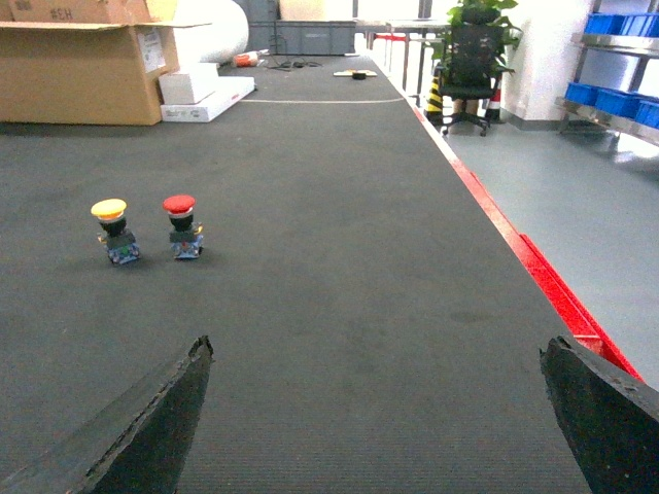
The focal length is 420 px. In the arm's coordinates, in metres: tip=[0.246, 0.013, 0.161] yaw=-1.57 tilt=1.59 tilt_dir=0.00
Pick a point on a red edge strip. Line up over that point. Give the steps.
Red edge strip: at (589, 333)
Where the gripper would land: below the picture
Error right in the picture ≈ 0.254 m
Error up in the picture ≈ 0.267 m
Picture right, in the arm's axes = (cos(yaw), sin(yaw)) = (cos(-1.57), sin(-1.57)) = (0.001, -1.000)
Picture up, in the arm's axes = (-sin(yaw), cos(yaw)) = (1.000, 0.001)
Move = error right × picture right + error up × picture up = 0.254 × (0.001, -1.000) + 0.267 × (1.000, 0.001) = (0.267, -0.254) m
Target = tip + move = (0.246, 0.013) + (0.267, -0.254) = (0.513, -0.241) m
Length of the move = √(0.267² + (-0.254)²) = 0.369 m
Lined up before the move (within 0.02 m)? 0.369 ≥ 0.02, so no
